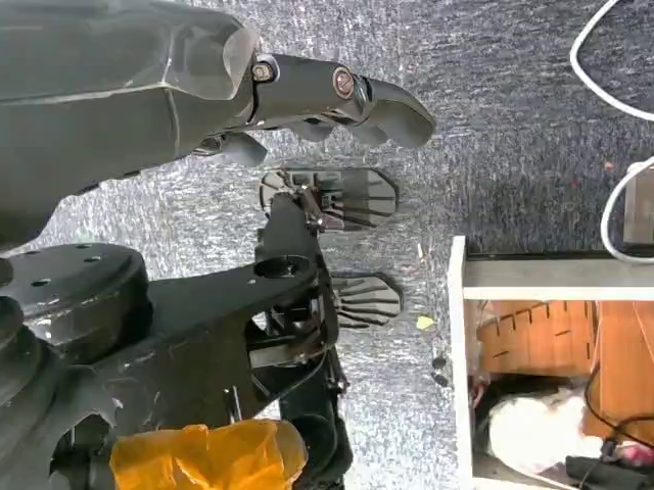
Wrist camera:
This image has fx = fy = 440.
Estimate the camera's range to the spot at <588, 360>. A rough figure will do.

0.63 m

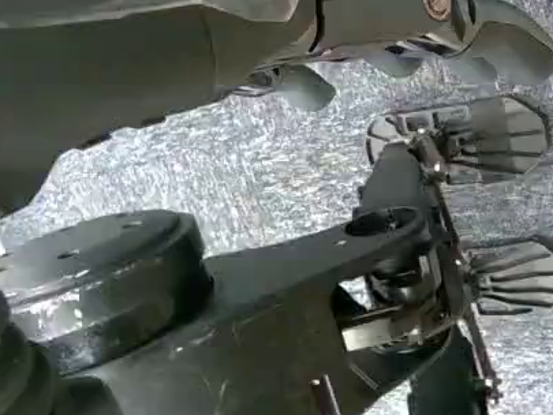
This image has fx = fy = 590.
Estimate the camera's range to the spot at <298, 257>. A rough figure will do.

0.33 m

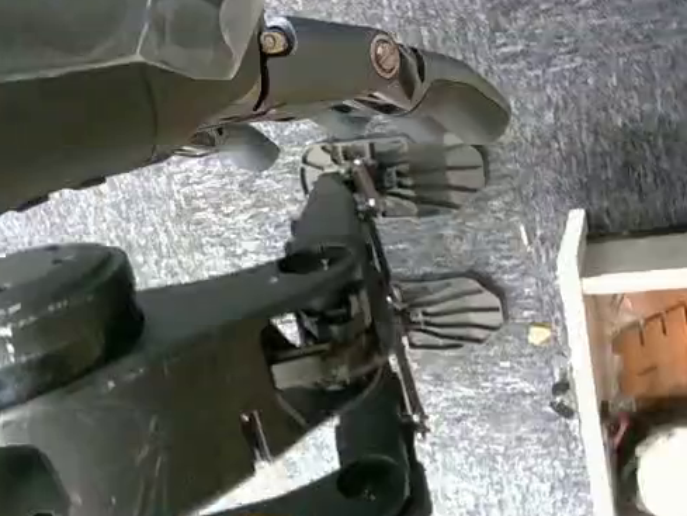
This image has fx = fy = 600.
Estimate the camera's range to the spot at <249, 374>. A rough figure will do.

0.31 m

